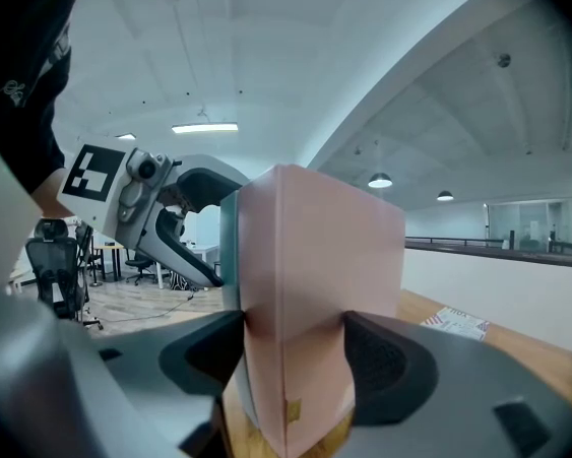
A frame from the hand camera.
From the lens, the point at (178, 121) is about 105.7 inches away.
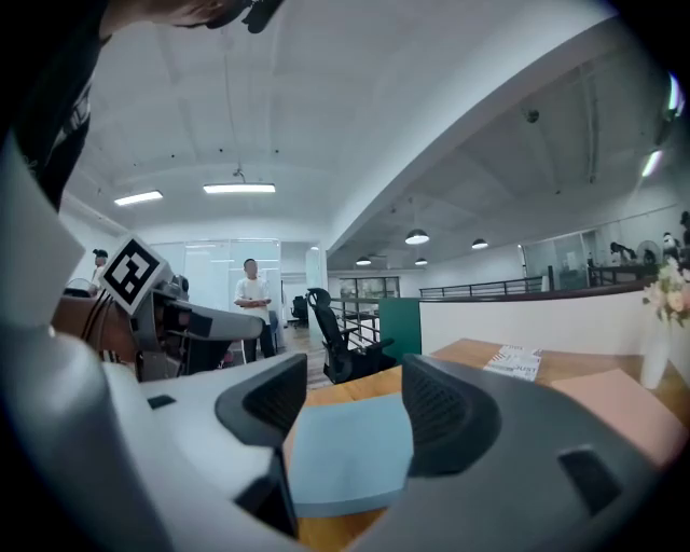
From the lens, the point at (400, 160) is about 52.1 inches away.
